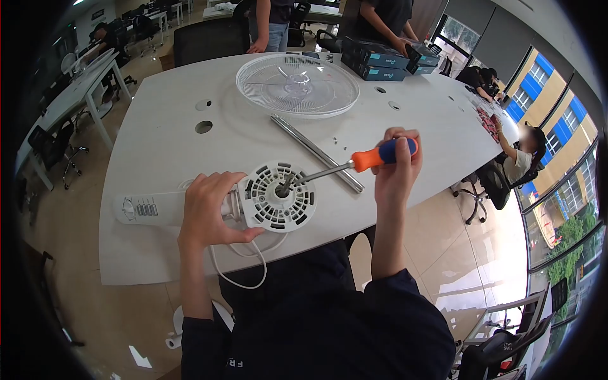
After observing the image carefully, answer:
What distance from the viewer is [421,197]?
596 mm

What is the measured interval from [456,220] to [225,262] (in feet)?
5.900

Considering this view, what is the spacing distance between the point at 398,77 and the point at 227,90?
913 mm

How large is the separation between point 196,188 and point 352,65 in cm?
96.2

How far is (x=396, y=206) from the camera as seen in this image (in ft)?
0.930

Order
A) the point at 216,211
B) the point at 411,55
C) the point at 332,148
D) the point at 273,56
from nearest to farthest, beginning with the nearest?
the point at 216,211 < the point at 332,148 < the point at 273,56 < the point at 411,55

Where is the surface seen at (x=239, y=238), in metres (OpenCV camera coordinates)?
(-0.107, 0.089, 0.255)

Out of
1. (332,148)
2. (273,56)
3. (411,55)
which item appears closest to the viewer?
(332,148)

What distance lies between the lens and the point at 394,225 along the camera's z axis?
12.04 inches

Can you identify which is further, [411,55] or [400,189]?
[411,55]

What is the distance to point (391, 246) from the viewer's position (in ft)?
1.077

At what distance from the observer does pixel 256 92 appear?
0.622 m

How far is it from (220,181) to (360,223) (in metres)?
0.357

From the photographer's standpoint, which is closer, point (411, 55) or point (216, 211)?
point (216, 211)

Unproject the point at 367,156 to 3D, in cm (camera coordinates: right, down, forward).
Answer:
(6.8, -2.5, 24.2)

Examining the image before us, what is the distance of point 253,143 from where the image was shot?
1.738 feet

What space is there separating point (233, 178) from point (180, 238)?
0.459 feet

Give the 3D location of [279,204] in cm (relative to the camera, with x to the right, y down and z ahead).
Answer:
(-5.3, 4.4, 29.6)

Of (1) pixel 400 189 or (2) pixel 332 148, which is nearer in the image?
(1) pixel 400 189

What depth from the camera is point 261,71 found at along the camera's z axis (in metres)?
0.692

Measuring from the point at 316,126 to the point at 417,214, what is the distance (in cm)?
119.0

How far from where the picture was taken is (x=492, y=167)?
1.125 m

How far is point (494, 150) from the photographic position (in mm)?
869
